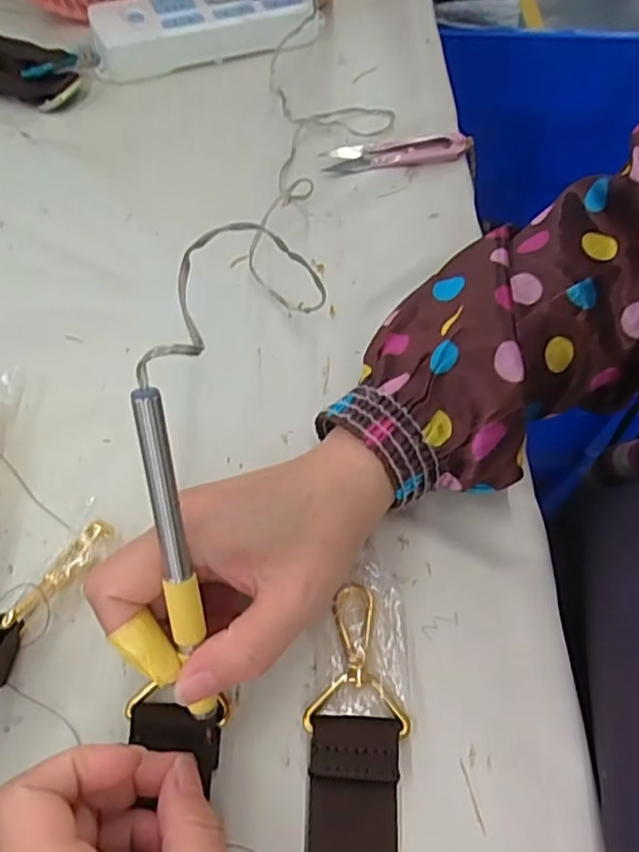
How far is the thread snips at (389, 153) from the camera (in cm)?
43.7
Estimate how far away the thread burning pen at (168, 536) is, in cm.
20.8
